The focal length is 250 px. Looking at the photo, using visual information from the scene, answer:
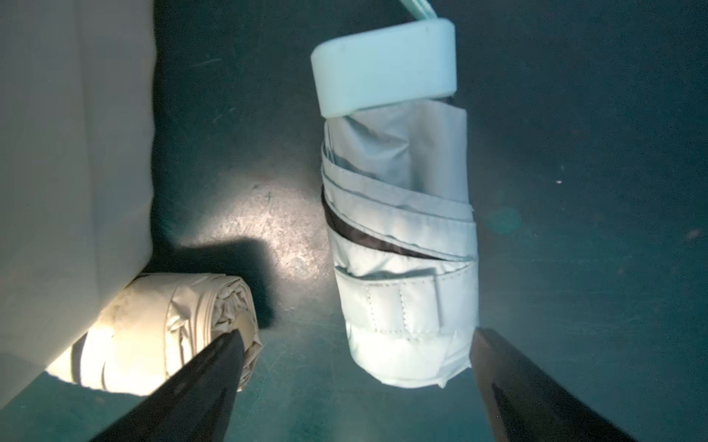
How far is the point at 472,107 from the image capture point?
115 millimetres

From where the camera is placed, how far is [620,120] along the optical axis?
11.3 centimetres

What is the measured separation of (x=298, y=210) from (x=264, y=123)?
0.147ft

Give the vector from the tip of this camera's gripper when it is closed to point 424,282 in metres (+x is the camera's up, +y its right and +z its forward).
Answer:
(0.024, 0.029, 0.006)

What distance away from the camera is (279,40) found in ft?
0.36

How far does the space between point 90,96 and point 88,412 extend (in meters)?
0.28

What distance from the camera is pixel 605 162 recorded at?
0.392 ft

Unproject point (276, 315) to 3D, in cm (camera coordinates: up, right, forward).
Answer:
(-6.4, -5.1, 16.4)

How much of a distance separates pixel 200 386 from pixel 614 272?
20.3 cm

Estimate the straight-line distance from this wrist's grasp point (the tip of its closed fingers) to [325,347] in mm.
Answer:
86

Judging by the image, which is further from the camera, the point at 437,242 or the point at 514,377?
the point at 437,242

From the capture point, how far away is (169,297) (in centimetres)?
12.4

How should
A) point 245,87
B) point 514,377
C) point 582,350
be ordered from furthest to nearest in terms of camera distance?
point 582,350 → point 245,87 → point 514,377

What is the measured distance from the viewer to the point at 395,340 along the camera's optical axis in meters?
0.11

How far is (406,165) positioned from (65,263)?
121 millimetres

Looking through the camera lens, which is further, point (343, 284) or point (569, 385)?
point (569, 385)

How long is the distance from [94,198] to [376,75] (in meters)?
0.11

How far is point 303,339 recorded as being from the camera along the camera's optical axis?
0.558 ft

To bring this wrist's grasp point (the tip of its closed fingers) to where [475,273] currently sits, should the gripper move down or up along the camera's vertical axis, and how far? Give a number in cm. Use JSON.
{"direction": "up", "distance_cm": 2.6}

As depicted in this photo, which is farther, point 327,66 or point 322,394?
point 322,394

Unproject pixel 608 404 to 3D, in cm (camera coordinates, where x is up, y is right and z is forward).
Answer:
(-12.5, 17.8, 17.2)

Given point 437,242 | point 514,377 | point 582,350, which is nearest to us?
point 514,377

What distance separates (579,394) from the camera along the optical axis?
171mm

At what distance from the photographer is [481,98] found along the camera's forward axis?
114 millimetres

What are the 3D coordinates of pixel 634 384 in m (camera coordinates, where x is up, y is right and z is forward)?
(-0.108, 0.188, 0.165)

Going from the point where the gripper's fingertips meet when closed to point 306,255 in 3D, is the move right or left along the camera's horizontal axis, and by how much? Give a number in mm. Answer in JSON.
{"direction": "left", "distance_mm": 28}

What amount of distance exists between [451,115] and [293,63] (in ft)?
0.25
